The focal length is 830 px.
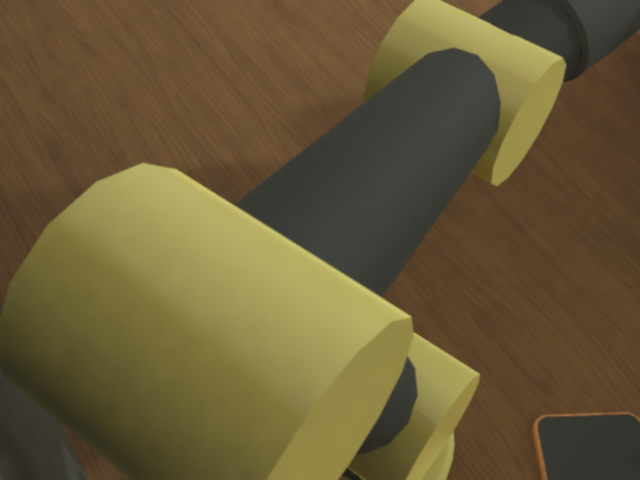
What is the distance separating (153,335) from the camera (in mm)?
218

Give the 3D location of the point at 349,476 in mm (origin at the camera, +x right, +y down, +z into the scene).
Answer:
(18, 145, 512)

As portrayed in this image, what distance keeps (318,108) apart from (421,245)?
168mm

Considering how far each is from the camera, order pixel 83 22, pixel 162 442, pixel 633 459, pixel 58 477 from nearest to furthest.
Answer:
pixel 162 442 < pixel 58 477 < pixel 633 459 < pixel 83 22

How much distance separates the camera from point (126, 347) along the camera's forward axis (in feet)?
0.72

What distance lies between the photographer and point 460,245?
0.66 meters

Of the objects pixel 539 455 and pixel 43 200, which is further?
pixel 43 200

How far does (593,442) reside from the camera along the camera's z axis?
1.824 ft

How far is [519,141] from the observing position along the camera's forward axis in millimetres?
509

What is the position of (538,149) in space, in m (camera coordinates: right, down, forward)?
(0.186, -0.077, 0.712)

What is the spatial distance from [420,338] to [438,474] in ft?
0.32

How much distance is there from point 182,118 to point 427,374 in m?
0.38

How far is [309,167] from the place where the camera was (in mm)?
311

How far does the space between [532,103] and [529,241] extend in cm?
19.5

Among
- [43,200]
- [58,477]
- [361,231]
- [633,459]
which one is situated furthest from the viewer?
[43,200]

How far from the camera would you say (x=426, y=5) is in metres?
0.50

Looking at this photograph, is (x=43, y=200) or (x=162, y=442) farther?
(x=43, y=200)

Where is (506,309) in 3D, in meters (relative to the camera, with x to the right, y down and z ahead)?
(0.139, 0.052, 0.623)

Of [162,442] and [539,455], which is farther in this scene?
[539,455]

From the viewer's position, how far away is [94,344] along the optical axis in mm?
222

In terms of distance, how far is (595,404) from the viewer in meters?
0.58

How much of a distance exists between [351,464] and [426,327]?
180mm

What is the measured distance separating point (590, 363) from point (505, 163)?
7.15 inches
